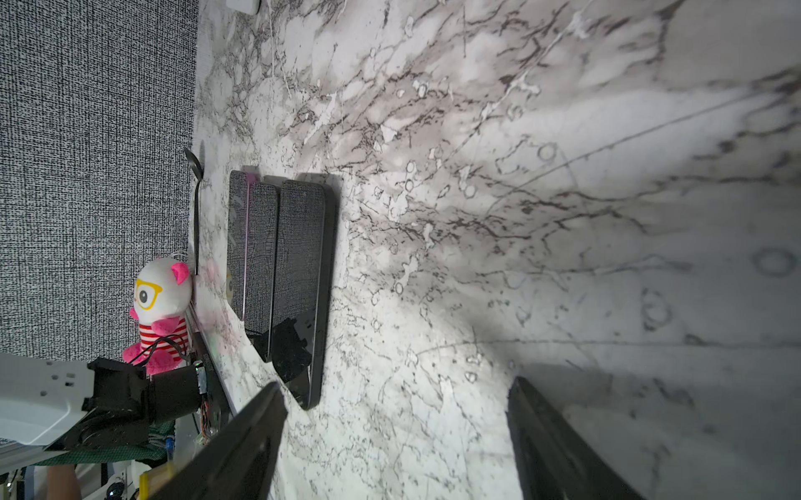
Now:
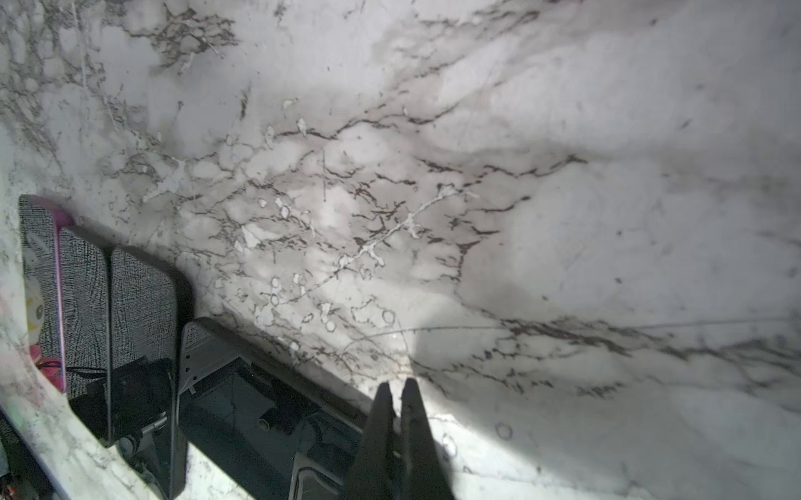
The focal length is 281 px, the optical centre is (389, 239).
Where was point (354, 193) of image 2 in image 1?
[500, 29]
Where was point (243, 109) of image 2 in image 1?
[386, 17]
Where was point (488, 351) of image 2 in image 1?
[728, 140]
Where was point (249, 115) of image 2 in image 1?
[391, 18]
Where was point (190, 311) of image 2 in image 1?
[334, 224]
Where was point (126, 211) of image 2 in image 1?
[292, 157]
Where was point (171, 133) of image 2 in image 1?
[327, 75]
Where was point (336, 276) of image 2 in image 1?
[477, 132]
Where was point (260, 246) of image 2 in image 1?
[397, 136]
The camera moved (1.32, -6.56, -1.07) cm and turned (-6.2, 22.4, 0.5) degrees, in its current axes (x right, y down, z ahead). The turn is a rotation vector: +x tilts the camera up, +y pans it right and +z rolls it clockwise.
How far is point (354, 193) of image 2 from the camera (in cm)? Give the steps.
In image 1: (500, 29)
Lens distortion: small, but non-square pixels can throw off triangulation
Depth by eye ≈ 11.2 cm
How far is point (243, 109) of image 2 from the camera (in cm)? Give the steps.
In image 1: (386, 17)
Lens distortion: small, but non-square pixels can throw off triangulation
Depth by eye ≈ 13.3 cm
